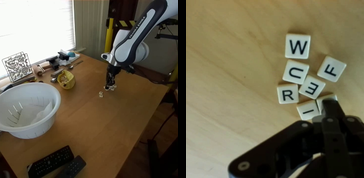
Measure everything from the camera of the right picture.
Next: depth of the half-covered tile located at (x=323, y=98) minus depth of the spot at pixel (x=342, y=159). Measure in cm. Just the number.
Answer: 8.6
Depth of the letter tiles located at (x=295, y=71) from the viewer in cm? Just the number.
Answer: 15.0
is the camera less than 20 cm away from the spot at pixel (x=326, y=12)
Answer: yes
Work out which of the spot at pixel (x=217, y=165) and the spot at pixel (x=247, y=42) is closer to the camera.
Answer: spot at pixel (x=247, y=42)
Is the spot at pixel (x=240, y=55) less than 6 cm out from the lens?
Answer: no
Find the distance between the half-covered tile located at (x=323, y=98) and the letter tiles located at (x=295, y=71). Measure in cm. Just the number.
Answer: 3.9
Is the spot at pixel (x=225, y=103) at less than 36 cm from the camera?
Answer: yes
